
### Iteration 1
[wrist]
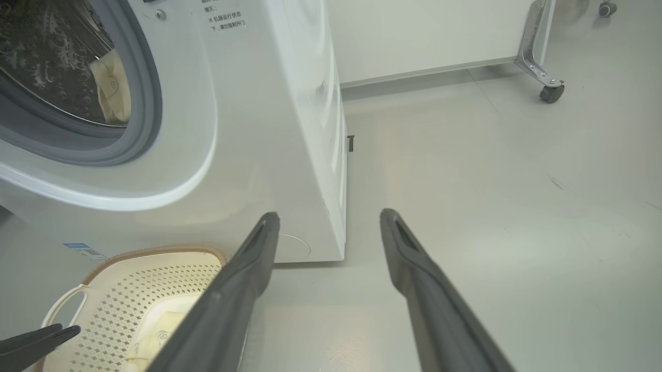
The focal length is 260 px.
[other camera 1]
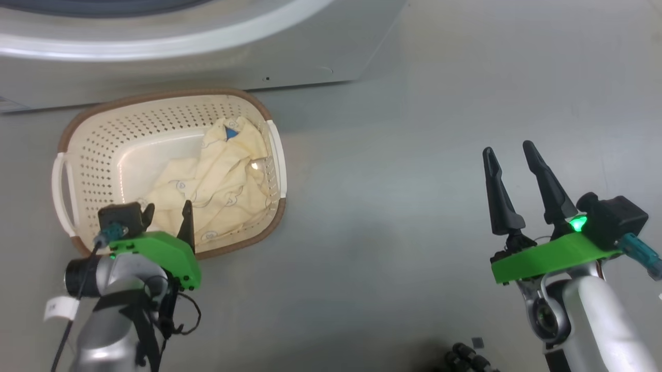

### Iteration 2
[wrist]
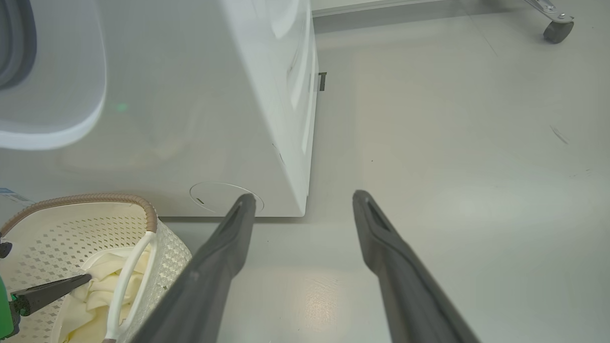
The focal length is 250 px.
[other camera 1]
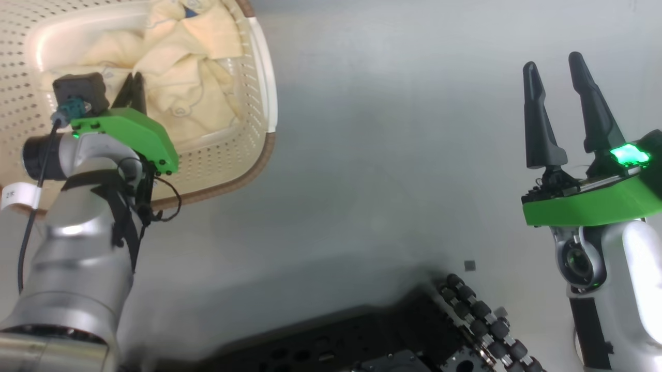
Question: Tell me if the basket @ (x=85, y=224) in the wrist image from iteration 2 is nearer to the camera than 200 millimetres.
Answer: No

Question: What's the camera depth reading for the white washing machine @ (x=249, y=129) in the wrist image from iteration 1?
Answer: Approximately 274 millimetres

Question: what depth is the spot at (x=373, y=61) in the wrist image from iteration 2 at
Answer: Approximately 650 millimetres

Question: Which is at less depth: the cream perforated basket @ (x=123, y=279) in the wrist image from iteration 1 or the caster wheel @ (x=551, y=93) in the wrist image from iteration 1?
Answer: The cream perforated basket

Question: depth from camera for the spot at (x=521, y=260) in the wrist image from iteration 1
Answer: Approximately 451 millimetres

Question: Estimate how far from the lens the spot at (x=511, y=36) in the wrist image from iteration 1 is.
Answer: Approximately 733 millimetres

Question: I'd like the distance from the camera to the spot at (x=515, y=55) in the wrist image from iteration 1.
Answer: Approximately 772 millimetres

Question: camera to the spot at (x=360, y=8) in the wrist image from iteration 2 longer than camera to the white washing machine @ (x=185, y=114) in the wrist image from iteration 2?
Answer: Yes

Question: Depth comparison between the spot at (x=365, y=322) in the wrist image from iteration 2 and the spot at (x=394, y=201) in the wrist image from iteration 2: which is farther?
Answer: The spot at (x=394, y=201) in the wrist image from iteration 2

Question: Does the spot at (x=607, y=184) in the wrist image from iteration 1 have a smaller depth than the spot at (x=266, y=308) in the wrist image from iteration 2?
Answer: No

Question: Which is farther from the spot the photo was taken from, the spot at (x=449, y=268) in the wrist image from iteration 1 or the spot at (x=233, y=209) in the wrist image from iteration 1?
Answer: The spot at (x=449, y=268) in the wrist image from iteration 1

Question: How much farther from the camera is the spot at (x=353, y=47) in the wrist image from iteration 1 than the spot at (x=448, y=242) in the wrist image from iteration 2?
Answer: 391 millimetres

